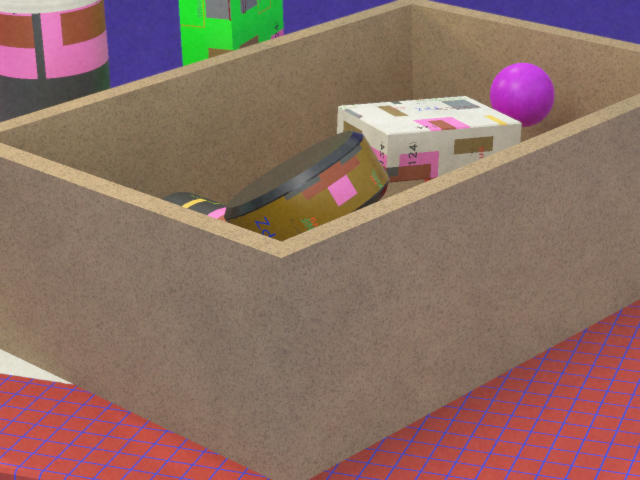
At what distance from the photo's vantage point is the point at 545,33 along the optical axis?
3.689 ft

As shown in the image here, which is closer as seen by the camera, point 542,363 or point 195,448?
point 195,448

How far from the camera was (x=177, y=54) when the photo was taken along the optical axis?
3.84 m

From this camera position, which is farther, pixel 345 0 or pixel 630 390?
pixel 345 0

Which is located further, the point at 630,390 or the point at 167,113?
the point at 167,113

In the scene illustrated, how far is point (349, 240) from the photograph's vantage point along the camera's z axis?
83.0 centimetres

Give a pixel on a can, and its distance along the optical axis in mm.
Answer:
(311,188), 884 mm

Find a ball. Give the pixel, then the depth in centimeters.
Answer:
(523, 93), 107.4 centimeters

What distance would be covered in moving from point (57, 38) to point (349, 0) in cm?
315.1

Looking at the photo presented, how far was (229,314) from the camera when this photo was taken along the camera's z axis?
2.749ft

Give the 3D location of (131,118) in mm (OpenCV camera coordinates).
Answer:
(-111, -72, 1042)

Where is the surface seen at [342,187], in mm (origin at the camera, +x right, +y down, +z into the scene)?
(11, -26, 889)

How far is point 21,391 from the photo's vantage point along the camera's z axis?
0.95m

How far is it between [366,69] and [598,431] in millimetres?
378

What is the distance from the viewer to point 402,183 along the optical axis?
1212 millimetres

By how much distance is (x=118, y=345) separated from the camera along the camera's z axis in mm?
912

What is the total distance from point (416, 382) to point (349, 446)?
52 mm

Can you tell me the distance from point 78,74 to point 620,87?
13.36 inches

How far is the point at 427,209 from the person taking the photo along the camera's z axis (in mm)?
866
